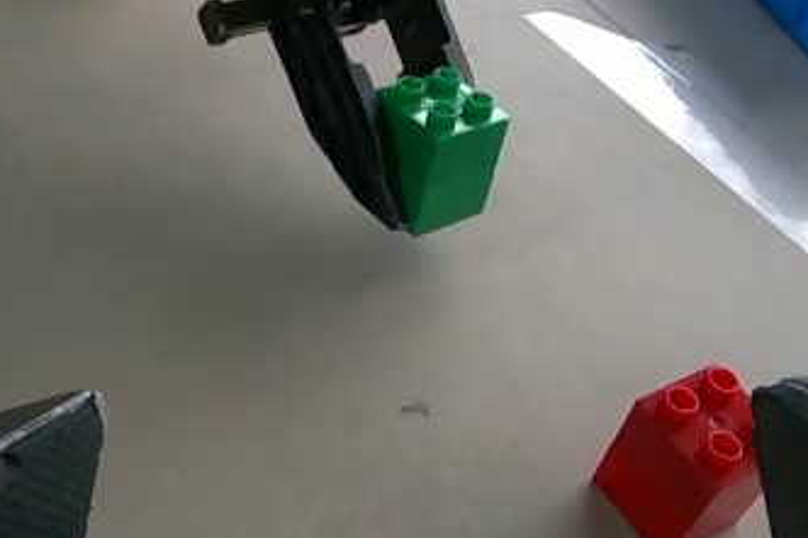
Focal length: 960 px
Need depth of the green cube at (446, 130) from the camera. [cm] Answer: 28.4
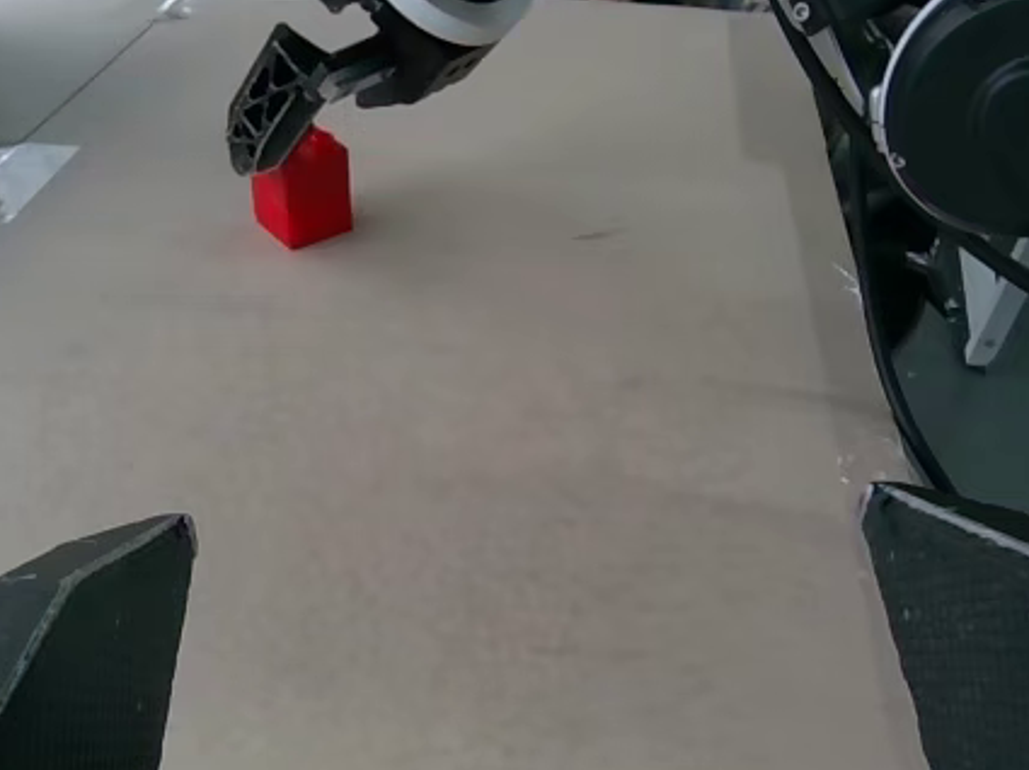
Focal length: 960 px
Need depth of the small red studded plastic cube from the camera. [cm] Answer: 37.6
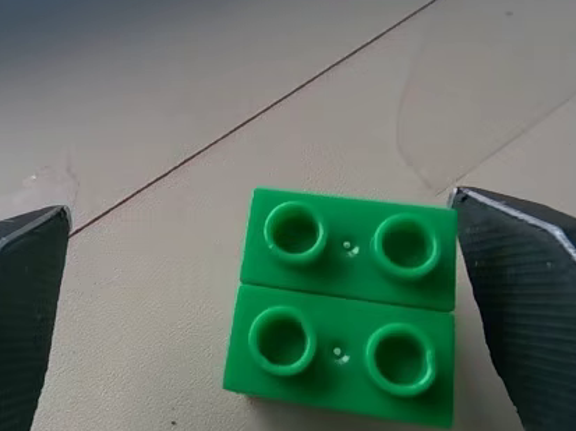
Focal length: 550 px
Need depth of the green cube at (340, 354) from the camera. [cm] Answer: 8.4
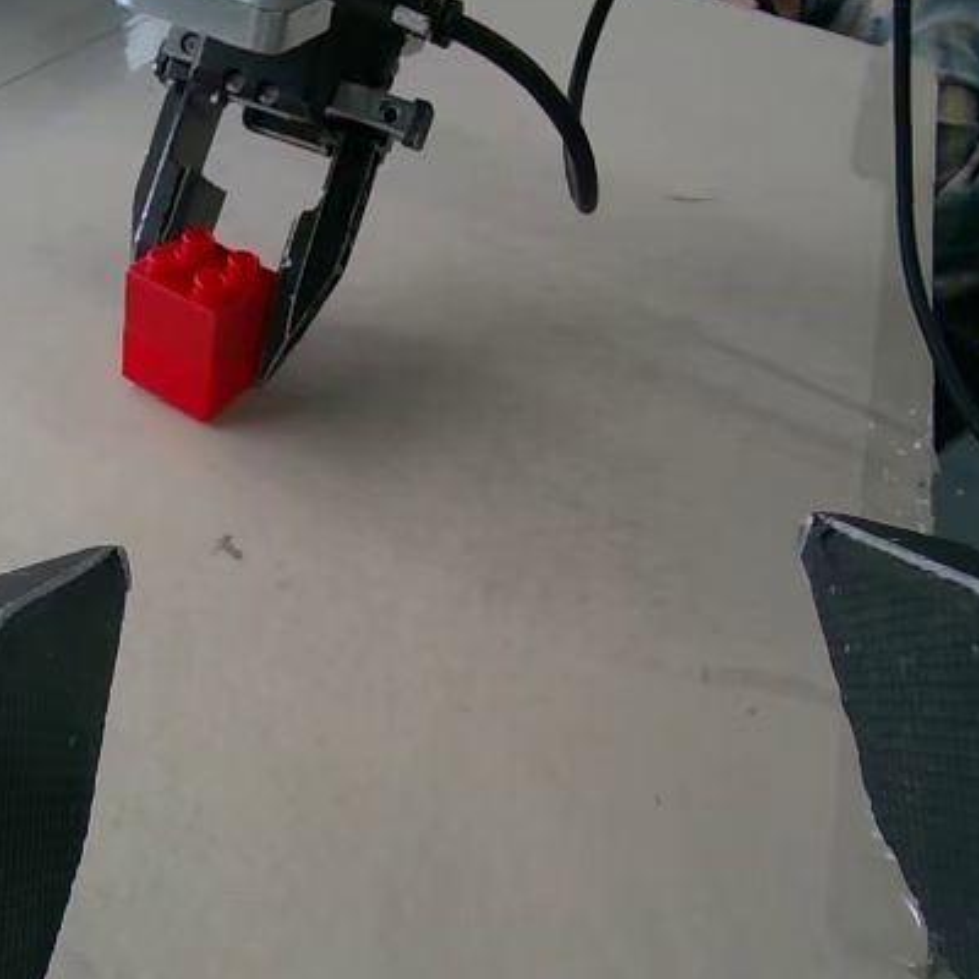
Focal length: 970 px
Need depth of the small red studded plastic cube from the camera. [cm] Answer: 25.3
